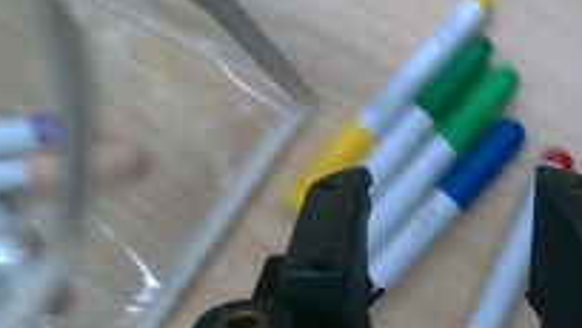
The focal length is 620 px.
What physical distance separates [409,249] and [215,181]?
9.8cm

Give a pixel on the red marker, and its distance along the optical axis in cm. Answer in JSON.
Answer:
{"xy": [486, 318], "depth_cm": 25.1}

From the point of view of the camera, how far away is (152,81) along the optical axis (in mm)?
321

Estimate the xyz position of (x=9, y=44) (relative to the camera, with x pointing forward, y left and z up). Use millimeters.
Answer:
(343, 139, 61)

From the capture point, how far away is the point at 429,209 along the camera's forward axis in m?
0.263

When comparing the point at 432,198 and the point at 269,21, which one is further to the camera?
the point at 269,21

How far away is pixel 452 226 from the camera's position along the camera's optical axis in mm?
273

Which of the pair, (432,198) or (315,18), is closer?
(432,198)

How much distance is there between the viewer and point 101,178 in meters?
0.314

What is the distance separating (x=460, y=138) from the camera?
26.7 centimetres

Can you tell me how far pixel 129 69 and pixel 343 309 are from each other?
0.892ft

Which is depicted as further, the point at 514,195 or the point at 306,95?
the point at 306,95

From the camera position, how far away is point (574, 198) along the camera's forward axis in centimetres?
8.6

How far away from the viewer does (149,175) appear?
1.014ft

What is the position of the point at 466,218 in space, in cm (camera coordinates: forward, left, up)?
(27.2, -8.0, -2.5)

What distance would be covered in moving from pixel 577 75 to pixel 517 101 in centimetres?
3.2

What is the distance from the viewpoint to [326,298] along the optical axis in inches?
2.95

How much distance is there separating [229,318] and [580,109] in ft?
0.813
